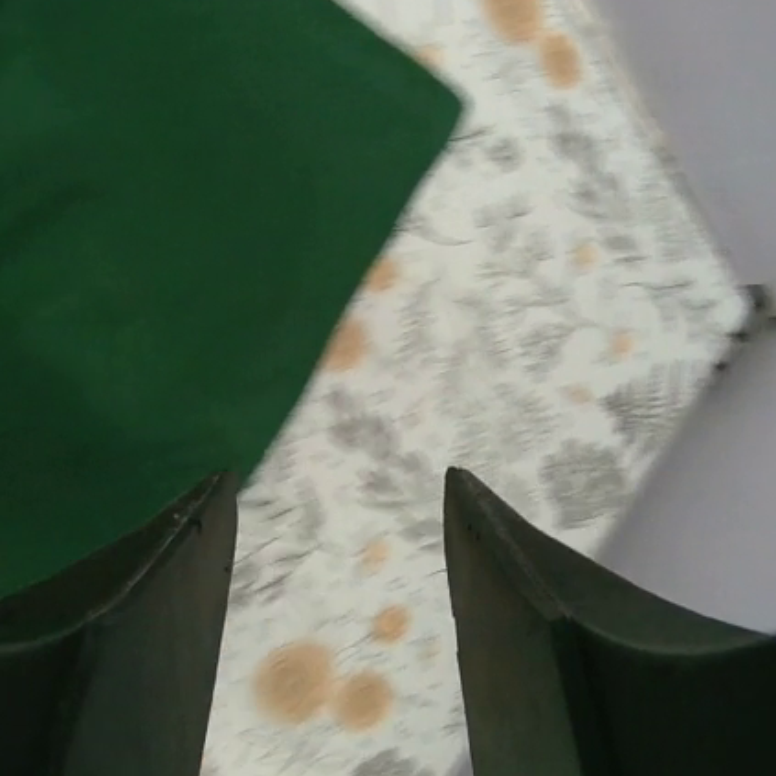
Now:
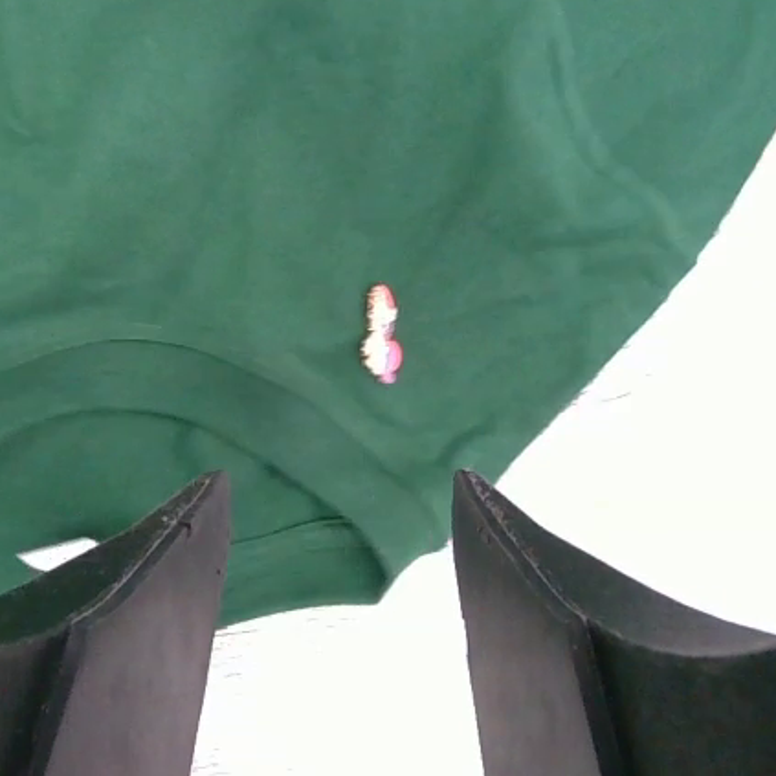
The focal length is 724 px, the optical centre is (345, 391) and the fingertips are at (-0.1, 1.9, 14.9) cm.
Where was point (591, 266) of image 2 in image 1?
[170, 476]
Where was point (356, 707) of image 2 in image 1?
out of view
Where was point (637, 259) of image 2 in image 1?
[203, 463]
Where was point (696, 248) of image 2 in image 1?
[258, 443]
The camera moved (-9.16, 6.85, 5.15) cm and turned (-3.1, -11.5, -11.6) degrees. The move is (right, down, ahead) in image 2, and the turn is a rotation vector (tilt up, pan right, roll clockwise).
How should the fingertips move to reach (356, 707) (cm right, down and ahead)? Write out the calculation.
Match in image 1: out of view, so can't triangulate
Estimated depth ≈ 27.4 cm
Right of the camera = (x - centre x) · depth / focal length = (356 - 345) · 27.4 / 724 = 0.4 cm
Down from the camera = (y - centre y) · depth / focal length = (707 - 391) · 27.4 / 724 = 12.0 cm
Offset = (right, down, depth) - fingertips = (0.4, 12.0, 27.4) - (-0.1, 1.9, 14.9) = (0.5, 10.1, 12.5) cm
Between the fingers? no
